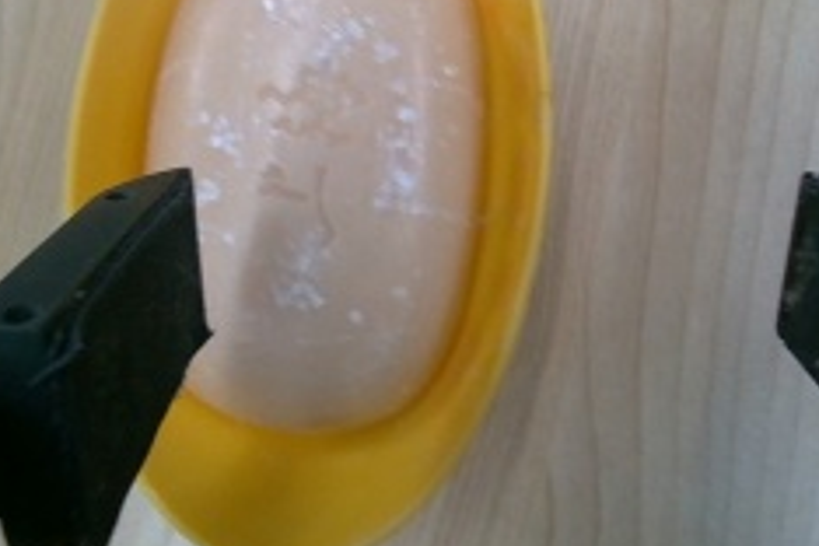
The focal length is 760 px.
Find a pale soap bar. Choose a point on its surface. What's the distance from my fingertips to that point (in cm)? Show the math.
Where the fingertips would meet: at (481, 253), depth ~ 11.4 cm
Pale soap bar: at (320, 78), depth ~ 12.6 cm
Forward = object depth - fingertip depth = 12.6 - 11.4 = 1.2 cm
Right of the fingertips ~ -2.6 cm
Down from the fingertips ~ -2.8 cm
Straight-line distance = sqrt(forward**2 + right**2 + down**2) = sqrt(1.2**2 + (-2.6)**2 + (-2.8)**2) = 4.0 cm
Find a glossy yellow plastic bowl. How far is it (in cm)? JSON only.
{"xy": [285, 498], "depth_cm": 12.2}
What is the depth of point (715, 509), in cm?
16.2
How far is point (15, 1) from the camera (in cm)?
18.1
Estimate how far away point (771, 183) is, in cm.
16.6
